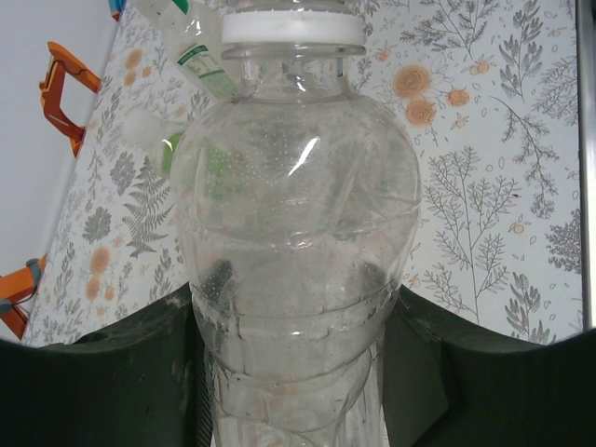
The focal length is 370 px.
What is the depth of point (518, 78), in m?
0.350
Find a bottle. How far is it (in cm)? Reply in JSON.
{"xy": [299, 207], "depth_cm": 6.8}
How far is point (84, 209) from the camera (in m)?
0.585
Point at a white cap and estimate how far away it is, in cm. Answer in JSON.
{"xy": [304, 27], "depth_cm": 6.6}
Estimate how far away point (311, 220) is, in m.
0.069
